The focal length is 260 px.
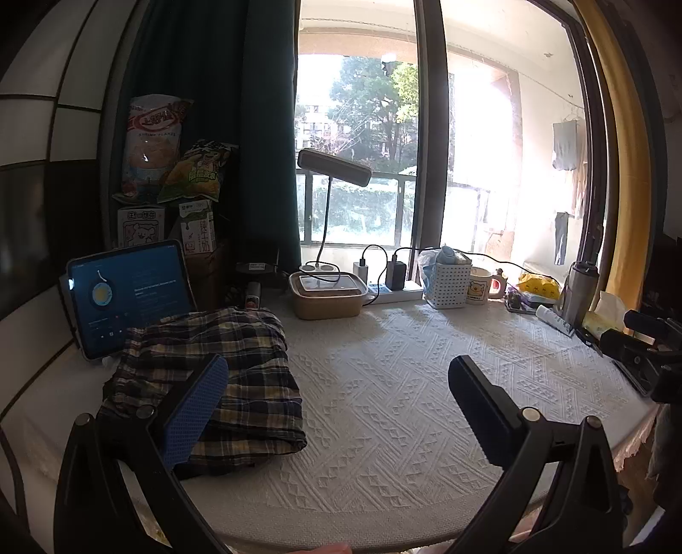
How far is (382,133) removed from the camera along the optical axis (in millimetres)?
681

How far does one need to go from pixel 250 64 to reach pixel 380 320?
0.628m

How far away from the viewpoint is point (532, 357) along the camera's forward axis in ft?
1.300

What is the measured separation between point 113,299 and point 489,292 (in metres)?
0.877

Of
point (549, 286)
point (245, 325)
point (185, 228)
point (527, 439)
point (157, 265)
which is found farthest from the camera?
point (549, 286)

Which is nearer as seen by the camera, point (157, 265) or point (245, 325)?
point (245, 325)

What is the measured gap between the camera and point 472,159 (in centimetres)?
193.1

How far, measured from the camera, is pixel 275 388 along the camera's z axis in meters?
0.271

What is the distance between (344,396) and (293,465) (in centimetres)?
13.0

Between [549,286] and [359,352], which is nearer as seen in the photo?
[359,352]

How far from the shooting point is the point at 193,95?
505 millimetres

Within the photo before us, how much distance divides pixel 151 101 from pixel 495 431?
78.9cm

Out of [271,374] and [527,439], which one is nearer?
[527,439]

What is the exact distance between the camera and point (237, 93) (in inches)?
19.33

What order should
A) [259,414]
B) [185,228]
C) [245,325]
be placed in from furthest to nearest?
[185,228] > [245,325] > [259,414]

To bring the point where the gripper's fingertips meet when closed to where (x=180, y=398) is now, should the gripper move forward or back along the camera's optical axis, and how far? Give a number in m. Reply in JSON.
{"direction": "back", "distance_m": 0.058}

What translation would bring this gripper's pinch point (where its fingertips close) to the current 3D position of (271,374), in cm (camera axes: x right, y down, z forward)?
(-7.5, 7.0, 15.1)

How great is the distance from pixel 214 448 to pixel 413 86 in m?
0.930

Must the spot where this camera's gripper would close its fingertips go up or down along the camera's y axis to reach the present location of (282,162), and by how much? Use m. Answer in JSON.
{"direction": "up", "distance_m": 0.286}

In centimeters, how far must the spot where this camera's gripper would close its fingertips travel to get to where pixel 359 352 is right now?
32.6

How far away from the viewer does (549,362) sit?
1.223ft

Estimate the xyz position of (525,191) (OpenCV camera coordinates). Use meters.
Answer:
(1.702, -0.829, 1.826)

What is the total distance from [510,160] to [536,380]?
230.1 centimetres

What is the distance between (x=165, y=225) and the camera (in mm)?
479

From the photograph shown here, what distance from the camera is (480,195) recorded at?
2.045 m

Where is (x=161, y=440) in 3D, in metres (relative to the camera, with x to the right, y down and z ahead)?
(-0.053, 0.048, 0.056)

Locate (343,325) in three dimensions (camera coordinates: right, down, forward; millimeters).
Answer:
(13, 87, 528)
